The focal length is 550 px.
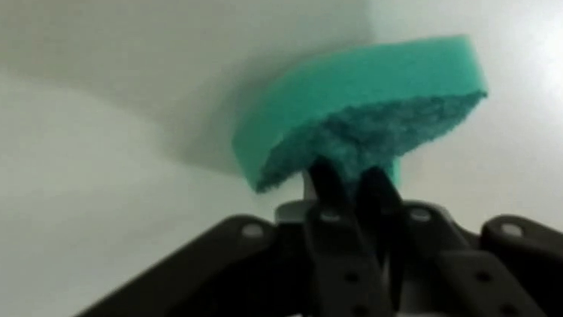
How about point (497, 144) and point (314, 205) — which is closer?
point (314, 205)

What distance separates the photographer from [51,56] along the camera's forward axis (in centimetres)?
13.3

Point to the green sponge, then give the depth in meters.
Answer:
[371, 77], 0.135 meters

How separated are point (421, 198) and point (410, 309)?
11.1cm

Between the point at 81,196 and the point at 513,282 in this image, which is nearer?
the point at 513,282

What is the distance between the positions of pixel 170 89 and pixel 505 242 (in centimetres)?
9.2

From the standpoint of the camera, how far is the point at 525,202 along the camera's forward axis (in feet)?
0.822

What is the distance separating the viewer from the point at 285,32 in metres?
0.149

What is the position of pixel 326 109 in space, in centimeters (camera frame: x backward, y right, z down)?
(-13.5, 1.1, -1.2)

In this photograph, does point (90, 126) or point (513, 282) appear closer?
point (513, 282)

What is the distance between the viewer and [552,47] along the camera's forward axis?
0.600 feet

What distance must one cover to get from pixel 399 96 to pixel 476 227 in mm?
142

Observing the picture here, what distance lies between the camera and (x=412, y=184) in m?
0.219

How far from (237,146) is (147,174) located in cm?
3.2

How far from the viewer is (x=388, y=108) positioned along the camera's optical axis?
0.137 m

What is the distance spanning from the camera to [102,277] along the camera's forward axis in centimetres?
20.4

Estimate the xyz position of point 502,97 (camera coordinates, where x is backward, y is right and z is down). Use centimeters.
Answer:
(-19.4, 7.5, -2.1)

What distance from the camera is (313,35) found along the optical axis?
153 millimetres
